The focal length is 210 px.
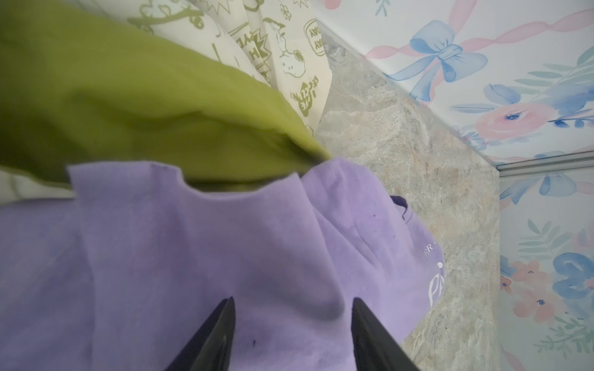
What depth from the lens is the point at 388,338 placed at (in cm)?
6.8

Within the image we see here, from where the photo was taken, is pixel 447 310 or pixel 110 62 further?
pixel 447 310

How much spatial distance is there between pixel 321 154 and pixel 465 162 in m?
0.524

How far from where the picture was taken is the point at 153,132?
0.100 metres

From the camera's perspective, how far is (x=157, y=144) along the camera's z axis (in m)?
0.104

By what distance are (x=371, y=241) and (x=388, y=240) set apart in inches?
0.54

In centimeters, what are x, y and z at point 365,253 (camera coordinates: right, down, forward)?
(4.6, 3.7, 13.0)

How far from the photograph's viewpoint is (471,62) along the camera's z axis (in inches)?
13.85

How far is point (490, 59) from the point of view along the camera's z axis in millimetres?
342

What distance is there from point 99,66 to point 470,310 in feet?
2.203

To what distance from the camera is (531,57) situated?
326mm

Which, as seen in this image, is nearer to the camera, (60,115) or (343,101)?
(60,115)

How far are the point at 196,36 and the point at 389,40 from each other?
1.115 feet

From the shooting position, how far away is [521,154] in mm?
568

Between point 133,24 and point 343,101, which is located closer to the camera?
point 133,24

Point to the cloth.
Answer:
(224, 240)

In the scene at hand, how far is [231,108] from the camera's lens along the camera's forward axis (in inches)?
4.39

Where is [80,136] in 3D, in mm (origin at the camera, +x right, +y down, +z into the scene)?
(-86, -20, 84)
